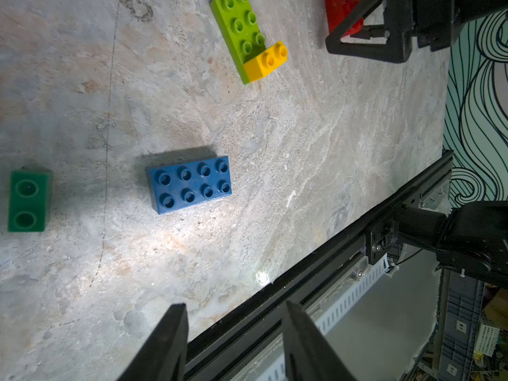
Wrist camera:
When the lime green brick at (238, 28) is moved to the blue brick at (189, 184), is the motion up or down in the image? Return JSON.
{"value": "down"}
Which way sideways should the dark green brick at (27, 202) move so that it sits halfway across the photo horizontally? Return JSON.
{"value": "right"}
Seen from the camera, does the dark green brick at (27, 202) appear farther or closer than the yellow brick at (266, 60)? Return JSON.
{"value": "closer"}
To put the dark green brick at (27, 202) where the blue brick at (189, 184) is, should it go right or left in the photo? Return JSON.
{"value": "right"}
